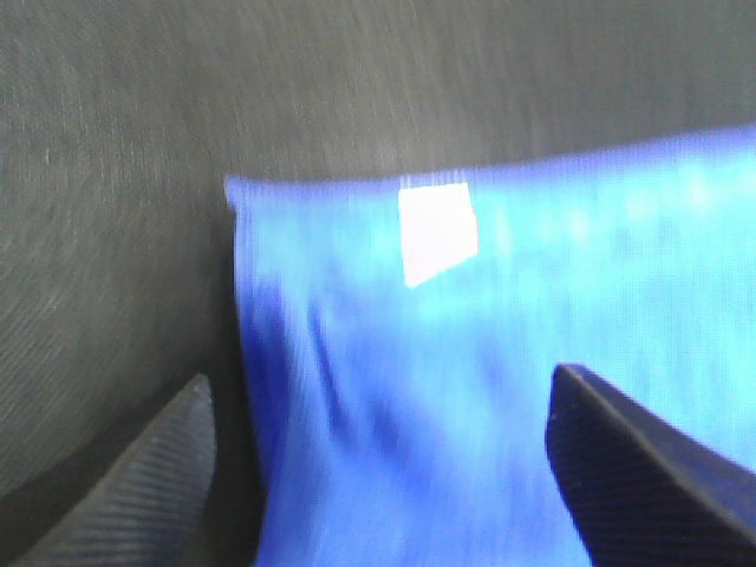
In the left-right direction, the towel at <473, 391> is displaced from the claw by 31 mm right.
